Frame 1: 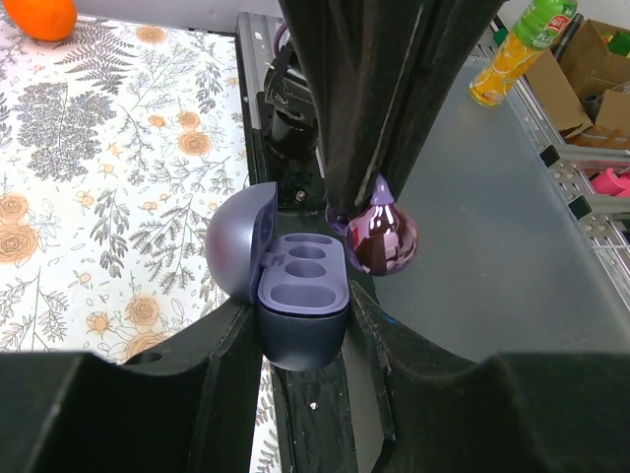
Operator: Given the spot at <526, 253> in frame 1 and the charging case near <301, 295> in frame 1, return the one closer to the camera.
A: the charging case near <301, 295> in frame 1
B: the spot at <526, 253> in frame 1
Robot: A
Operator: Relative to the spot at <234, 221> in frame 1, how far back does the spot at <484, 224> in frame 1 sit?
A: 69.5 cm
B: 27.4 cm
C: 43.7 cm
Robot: C
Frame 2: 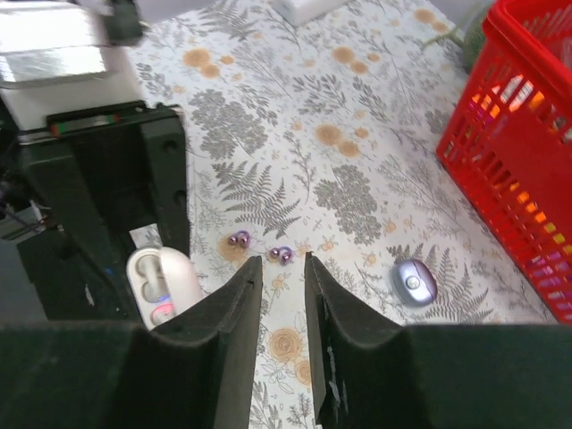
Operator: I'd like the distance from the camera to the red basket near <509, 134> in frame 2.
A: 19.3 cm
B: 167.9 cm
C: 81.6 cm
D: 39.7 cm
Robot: D
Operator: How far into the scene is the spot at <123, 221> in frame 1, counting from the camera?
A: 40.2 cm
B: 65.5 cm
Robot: A
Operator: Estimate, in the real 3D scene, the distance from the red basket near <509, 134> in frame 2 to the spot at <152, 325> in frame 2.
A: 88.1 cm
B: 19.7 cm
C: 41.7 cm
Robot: C
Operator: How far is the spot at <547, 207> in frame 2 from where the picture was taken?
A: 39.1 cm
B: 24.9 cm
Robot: A
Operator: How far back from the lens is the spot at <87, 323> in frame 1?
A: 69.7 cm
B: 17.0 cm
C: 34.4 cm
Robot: C
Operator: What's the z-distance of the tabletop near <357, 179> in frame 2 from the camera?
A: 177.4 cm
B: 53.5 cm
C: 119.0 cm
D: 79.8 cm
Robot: B
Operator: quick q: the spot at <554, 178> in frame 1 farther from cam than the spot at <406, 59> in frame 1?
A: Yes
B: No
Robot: A
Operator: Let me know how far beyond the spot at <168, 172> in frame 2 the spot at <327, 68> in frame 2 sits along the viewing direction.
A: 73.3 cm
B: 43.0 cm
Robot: B
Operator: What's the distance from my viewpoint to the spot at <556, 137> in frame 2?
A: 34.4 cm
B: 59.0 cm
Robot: A
